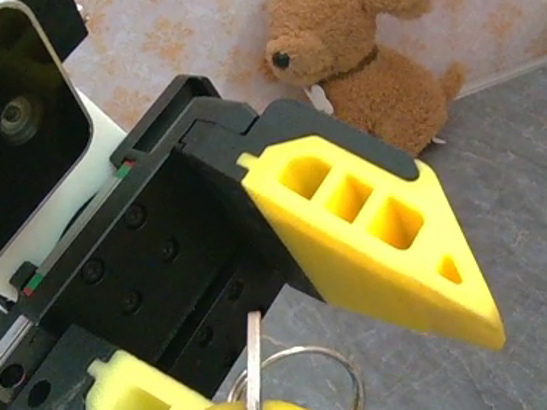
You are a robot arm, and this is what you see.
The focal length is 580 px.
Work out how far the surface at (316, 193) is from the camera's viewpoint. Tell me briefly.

Approximately 13.8 cm.

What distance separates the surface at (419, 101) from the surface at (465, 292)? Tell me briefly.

Approximately 53.8 cm.

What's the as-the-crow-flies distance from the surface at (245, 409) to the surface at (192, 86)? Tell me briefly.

My estimate is 10.3 cm.

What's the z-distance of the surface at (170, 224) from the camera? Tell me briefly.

I'd estimate 14.6 cm.

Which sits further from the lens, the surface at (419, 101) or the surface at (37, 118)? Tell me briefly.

The surface at (419, 101) is farther.

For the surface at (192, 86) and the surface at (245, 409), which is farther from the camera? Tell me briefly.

The surface at (192, 86), by depth.

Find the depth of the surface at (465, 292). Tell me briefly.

About 11.5 cm.

